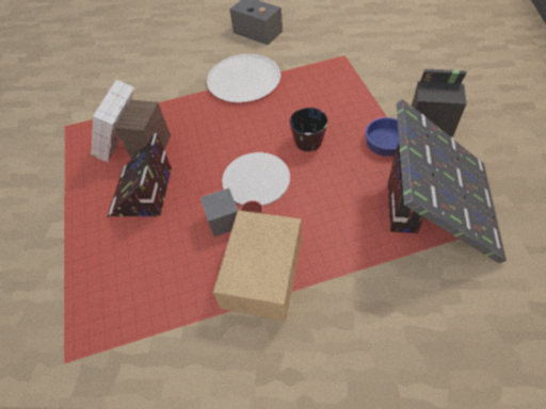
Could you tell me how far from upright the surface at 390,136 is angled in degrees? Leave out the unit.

90

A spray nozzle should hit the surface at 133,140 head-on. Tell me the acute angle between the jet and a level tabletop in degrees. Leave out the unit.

0

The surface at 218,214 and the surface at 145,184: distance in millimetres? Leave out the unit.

105

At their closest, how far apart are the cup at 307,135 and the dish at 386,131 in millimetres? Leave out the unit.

62

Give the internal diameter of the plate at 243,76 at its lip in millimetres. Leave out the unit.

132

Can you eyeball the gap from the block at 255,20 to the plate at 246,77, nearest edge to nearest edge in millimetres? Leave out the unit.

48

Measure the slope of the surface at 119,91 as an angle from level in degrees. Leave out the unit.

27

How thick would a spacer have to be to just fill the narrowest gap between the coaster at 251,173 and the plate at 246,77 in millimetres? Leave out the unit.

120

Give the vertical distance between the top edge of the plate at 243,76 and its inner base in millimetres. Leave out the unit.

8

